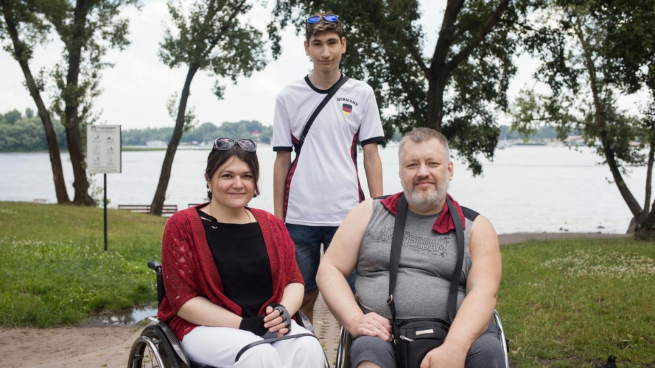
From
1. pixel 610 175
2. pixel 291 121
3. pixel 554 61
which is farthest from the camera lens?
pixel 610 175

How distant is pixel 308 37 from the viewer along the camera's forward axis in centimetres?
333

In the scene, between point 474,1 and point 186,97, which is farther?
point 186,97

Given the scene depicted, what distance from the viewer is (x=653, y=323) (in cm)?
519

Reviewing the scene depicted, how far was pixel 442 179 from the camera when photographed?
9.31 ft

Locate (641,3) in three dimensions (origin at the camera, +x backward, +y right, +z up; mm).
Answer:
(-10305, 5221, 3014)

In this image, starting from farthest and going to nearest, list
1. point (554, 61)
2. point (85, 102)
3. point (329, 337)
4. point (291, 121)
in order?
1. point (85, 102)
2. point (554, 61)
3. point (329, 337)
4. point (291, 121)

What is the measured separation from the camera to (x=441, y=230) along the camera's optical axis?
2.81 metres

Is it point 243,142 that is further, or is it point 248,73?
point 248,73

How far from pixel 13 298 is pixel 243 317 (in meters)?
4.72

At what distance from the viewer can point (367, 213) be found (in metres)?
2.95

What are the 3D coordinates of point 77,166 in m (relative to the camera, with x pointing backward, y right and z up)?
(-21.88, -8.83, 0.62)

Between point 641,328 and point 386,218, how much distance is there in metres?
3.24

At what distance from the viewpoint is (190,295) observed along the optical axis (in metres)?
2.70

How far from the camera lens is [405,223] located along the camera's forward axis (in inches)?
113

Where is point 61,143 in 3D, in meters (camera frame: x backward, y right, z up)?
(-61.00, -26.23, 4.01)

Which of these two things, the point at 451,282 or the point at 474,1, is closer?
the point at 451,282

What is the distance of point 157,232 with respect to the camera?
48.5ft

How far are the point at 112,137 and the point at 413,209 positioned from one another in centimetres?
868

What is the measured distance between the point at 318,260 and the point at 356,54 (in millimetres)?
11889

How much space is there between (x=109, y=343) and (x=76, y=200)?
17.8 meters

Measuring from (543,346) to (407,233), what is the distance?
2.65m

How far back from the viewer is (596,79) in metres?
17.2
